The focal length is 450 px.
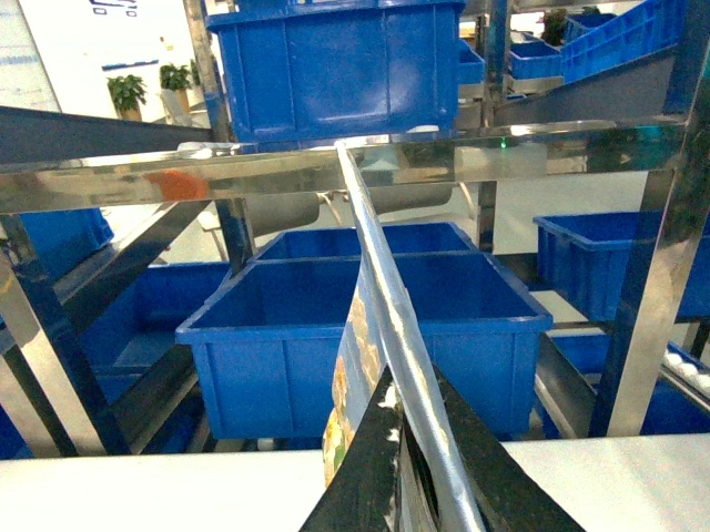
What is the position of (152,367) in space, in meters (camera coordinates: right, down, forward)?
(-0.351, 0.150, 0.730)

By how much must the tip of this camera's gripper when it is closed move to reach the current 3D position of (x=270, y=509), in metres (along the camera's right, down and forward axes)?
(-0.110, 0.222, 0.366)

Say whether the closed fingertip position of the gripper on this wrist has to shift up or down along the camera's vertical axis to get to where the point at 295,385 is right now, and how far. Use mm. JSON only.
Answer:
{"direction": "down", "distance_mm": 119}

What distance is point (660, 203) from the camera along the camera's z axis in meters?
0.384

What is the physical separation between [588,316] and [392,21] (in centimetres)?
68.9

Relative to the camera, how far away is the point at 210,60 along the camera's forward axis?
3.172 ft

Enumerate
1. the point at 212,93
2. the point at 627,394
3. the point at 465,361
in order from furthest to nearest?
the point at 212,93 → the point at 465,361 → the point at 627,394

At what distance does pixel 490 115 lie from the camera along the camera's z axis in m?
1.041

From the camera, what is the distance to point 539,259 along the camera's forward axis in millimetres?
1159

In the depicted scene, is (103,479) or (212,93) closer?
(103,479)

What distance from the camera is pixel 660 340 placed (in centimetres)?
44.7

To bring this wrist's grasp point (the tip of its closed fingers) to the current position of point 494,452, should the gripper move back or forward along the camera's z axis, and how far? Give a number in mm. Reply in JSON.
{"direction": "back", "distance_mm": 30}

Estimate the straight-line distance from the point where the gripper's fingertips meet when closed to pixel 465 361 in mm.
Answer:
481

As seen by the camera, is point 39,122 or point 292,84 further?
point 292,84

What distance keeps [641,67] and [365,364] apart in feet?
1.505

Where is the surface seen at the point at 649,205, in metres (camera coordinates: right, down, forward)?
(0.253, -0.064, 0.399)

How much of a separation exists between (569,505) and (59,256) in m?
0.747

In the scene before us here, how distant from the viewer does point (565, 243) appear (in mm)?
985

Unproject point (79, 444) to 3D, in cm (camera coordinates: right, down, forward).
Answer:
(-35.7, 21.0, 55.0)

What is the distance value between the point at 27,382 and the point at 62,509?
147 mm

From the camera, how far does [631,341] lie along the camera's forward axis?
0.449 meters

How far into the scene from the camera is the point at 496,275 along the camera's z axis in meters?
0.731

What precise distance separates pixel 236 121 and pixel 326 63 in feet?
0.502

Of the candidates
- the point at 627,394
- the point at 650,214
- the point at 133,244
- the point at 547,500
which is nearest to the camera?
the point at 547,500

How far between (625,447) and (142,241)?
0.763 metres

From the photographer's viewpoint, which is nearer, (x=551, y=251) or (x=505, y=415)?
(x=505, y=415)

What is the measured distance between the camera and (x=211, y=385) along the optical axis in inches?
22.91
